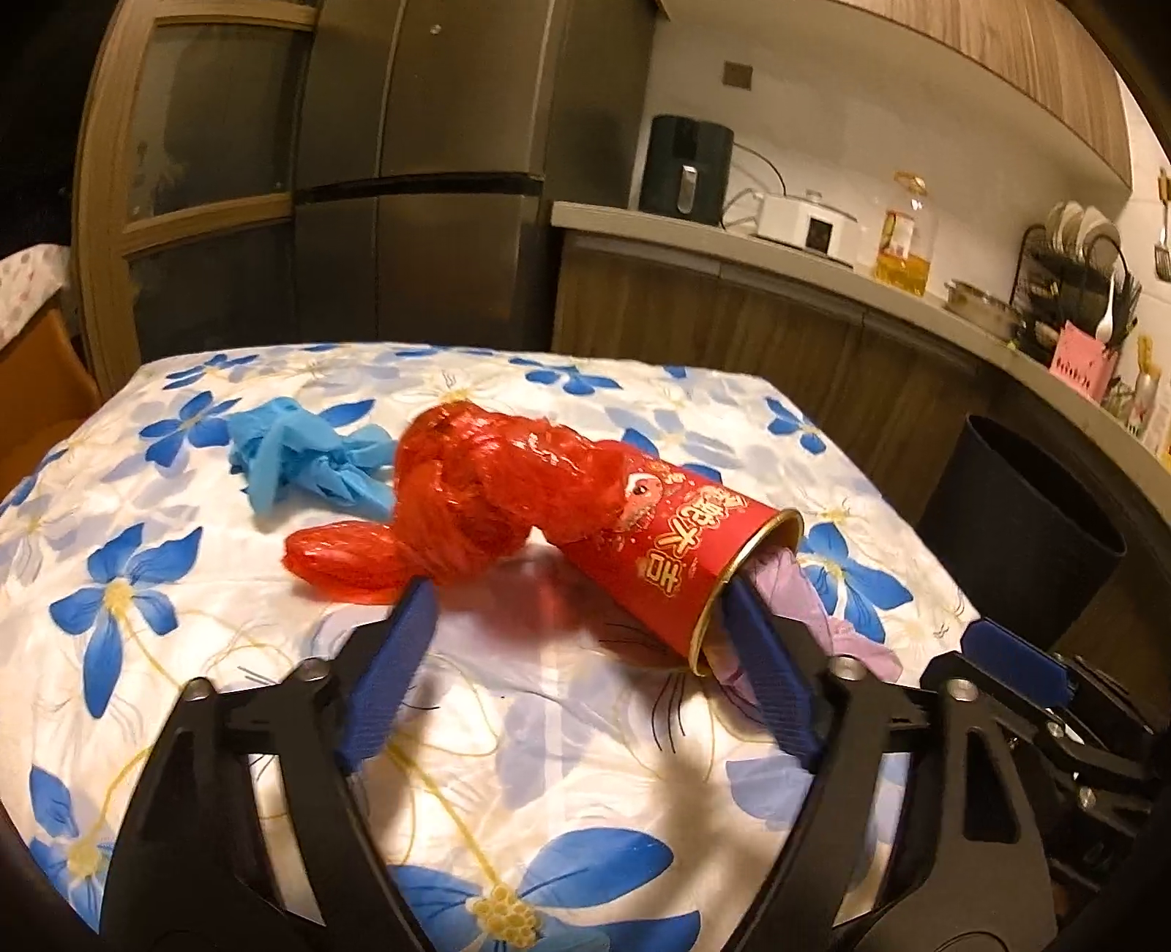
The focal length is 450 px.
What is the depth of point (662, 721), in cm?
13.3
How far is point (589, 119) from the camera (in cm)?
75.9
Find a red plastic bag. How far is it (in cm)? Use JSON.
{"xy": [477, 477], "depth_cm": 12.6}
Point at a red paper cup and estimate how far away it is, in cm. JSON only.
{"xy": [681, 537], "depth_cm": 12.7}
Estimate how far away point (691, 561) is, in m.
0.122
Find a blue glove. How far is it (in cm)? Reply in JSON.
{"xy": [282, 444], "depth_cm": 16.9}
